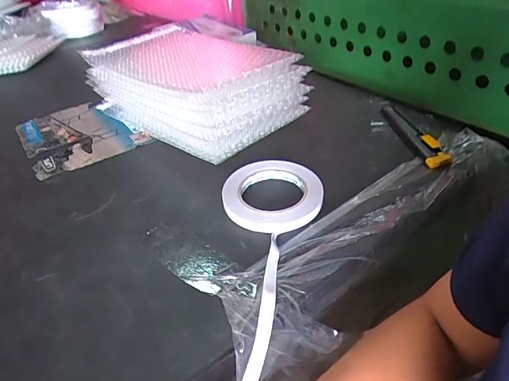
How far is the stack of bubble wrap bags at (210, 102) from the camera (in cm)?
60.1
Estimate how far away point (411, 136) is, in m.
0.548
